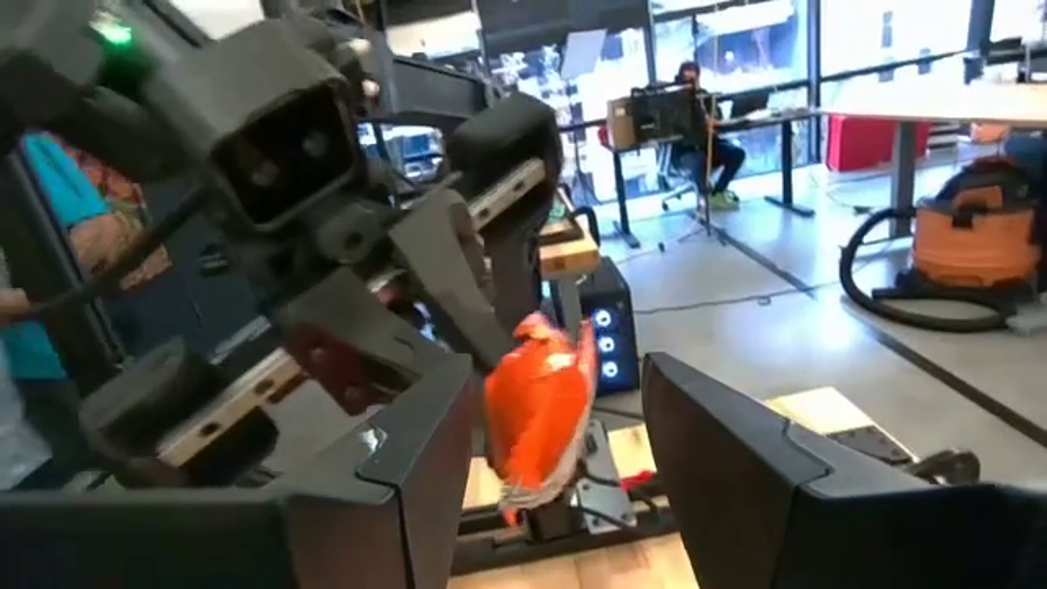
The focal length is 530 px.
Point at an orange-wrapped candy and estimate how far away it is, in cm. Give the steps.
Position in the image: (540, 391)
Opposite edges: (486, 405), (584, 425)
Apparent span = √((584 - 486)² + (425 - 405)²) = 100 px
Physical span ≈ 2.1 cm
Depth = focal length · physical span / apparent span = 530 · 2.1 / 100 = 11.1 cm
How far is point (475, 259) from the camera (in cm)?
19.1
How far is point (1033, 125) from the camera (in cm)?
193.2
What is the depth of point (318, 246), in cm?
17.7
